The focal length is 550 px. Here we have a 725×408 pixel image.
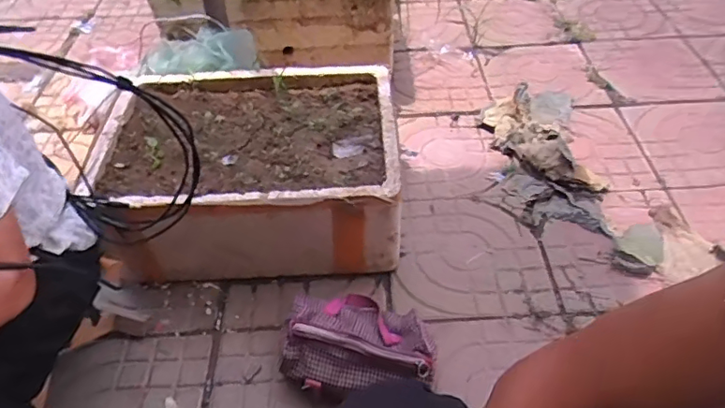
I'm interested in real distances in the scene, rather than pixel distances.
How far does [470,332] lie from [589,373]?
2.079 ft

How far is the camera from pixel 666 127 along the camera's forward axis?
125.8 centimetres

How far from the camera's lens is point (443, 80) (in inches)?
56.64

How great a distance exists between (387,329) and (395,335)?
20mm

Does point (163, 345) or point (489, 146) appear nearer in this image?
point (163, 345)

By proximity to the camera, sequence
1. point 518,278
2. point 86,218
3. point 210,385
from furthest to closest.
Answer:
point 518,278 > point 210,385 > point 86,218

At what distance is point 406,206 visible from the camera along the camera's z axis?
45.39 inches

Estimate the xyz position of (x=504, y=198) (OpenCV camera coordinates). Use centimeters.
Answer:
(29.7, -1.1, 116.1)

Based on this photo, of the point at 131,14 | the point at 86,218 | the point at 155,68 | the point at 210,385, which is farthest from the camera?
the point at 131,14

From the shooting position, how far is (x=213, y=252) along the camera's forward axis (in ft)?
3.208

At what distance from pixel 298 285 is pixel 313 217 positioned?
0.173m

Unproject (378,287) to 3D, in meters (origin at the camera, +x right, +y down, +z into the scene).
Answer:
(0.030, 0.156, 1.029)

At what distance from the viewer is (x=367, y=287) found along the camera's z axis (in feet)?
3.409

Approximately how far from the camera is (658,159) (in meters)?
1.197

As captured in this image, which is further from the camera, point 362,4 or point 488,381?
point 362,4

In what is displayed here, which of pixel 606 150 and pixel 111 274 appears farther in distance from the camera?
pixel 606 150

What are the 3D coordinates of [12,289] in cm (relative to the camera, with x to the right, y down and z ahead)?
(-32.0, 7.8, 50.7)

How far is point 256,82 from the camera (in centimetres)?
114.4

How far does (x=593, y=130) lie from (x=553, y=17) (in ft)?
1.692

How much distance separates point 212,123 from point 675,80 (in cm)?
109.9

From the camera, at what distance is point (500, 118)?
129.9 centimetres

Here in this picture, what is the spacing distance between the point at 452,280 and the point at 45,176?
2.227ft

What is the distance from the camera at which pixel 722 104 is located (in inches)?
50.72
